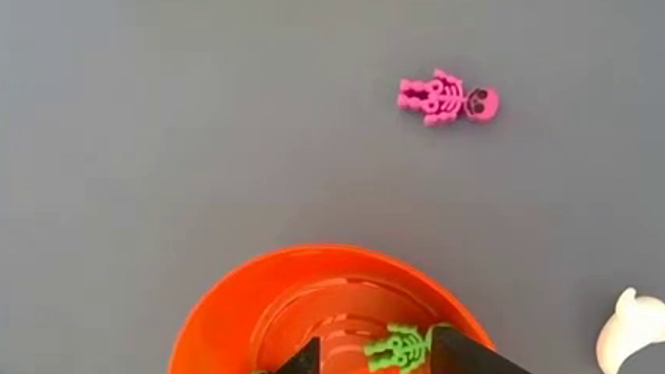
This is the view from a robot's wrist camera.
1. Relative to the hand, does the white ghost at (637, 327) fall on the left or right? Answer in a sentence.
Pretty sure it's right.
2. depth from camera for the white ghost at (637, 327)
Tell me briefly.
16.9 centimetres, roughly.
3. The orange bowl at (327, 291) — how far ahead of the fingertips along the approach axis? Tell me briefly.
The orange bowl at (327, 291): 8.6 centimetres.
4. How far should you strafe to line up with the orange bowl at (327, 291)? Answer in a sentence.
It's 0.6 centimetres left.
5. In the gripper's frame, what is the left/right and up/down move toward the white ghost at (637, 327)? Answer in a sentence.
Go 9.7 centimetres right and 2.2 centimetres down.
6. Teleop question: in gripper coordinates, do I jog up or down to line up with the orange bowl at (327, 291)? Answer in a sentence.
Shift down.
